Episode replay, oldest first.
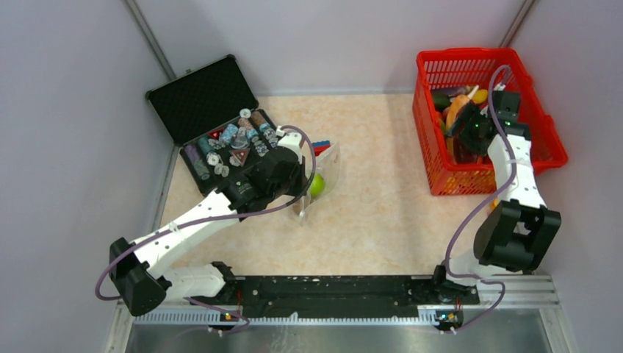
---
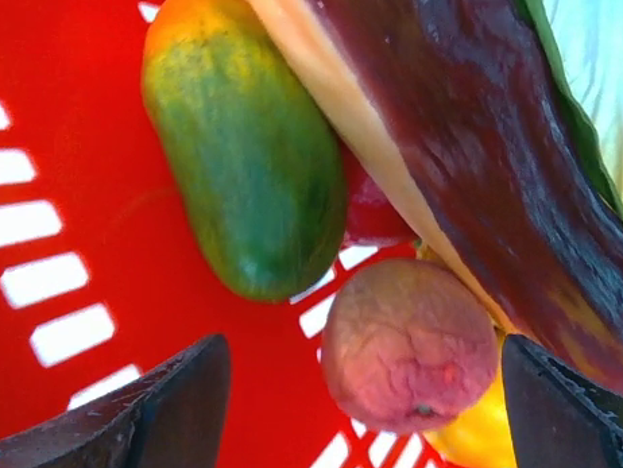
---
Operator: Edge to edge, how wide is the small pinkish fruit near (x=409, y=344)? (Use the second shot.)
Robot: 6.1 cm
